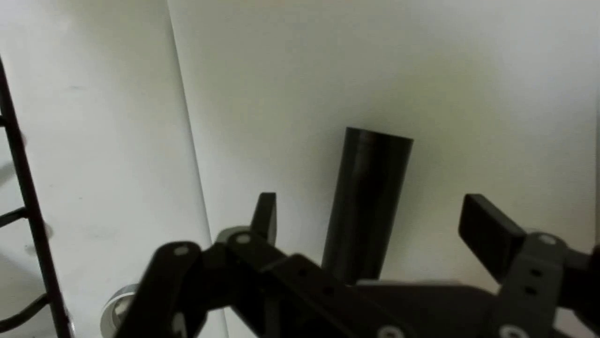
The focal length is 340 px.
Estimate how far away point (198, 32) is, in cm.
21.6
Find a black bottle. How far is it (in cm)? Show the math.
Pixel: (367, 207)
Endpoints: (333, 201), (395, 214)
Apparent size = √((395 - 333)² + (214 - 201)²) = 63 px
Physical size ≈ 3.9 cm
Distance from the camera = focal length × physical size / apparent size = 340 × 3.9 / 63 = 21.0 cm
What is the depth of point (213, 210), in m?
0.23
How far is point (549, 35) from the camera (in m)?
0.25
